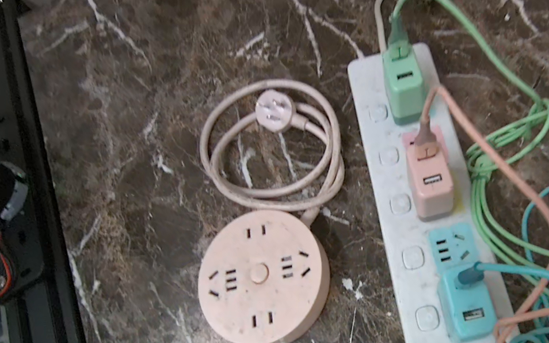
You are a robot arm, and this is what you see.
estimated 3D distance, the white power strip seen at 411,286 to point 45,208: 0.367 m
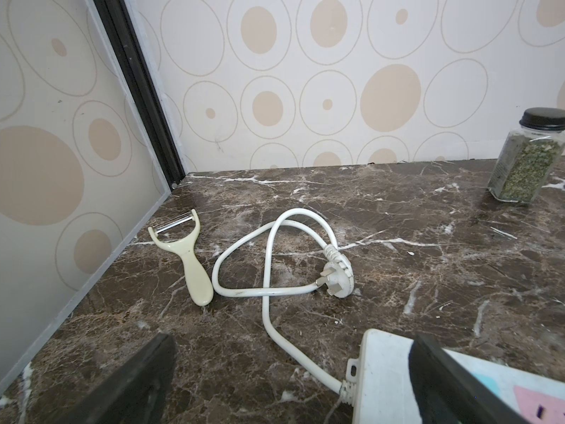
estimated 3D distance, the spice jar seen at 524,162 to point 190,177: 0.510 m
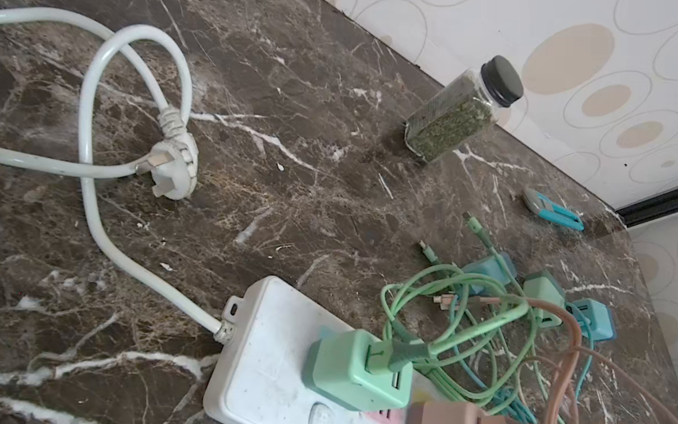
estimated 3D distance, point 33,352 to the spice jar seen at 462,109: 0.370 m
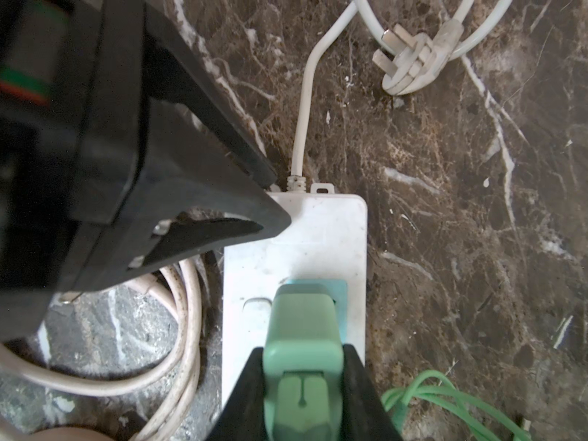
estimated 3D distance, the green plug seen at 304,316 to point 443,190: 0.138 m
